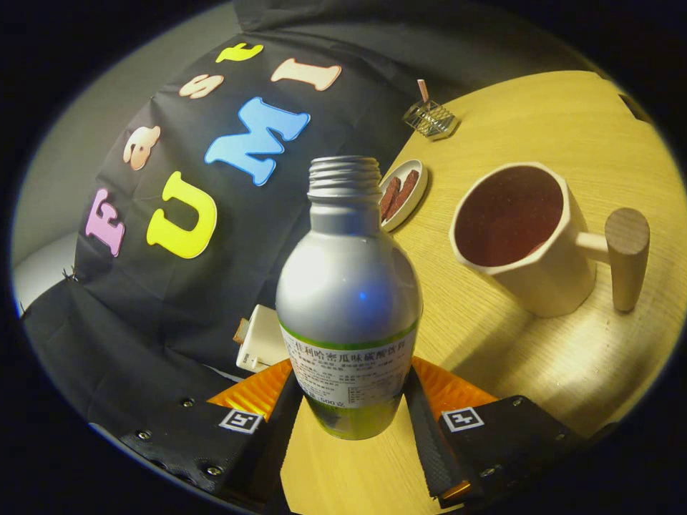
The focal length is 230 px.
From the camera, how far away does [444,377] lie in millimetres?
102

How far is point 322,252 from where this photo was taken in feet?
0.271

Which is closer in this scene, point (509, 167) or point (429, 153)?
point (509, 167)

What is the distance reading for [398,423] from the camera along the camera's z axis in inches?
7.16

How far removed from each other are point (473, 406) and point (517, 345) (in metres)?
0.105

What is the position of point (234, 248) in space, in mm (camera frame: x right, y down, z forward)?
(-359, -37, 715)

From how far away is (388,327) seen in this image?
0.256 ft

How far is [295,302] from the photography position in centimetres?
8.1

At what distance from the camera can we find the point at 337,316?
7.5 cm

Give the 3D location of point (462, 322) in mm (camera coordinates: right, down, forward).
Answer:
(117, 72, 201)

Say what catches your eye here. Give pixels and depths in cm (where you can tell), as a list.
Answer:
- cup (519,239)
- uncapped silver bottle (349,300): 7.5 cm

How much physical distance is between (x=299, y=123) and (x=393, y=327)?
822 millimetres

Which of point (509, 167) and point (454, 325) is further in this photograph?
point (454, 325)

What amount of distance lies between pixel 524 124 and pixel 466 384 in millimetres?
410

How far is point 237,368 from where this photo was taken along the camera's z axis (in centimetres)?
80.3

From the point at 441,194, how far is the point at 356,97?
2.117 feet

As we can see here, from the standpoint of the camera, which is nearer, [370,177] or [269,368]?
[370,177]

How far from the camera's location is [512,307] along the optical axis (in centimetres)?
16.0
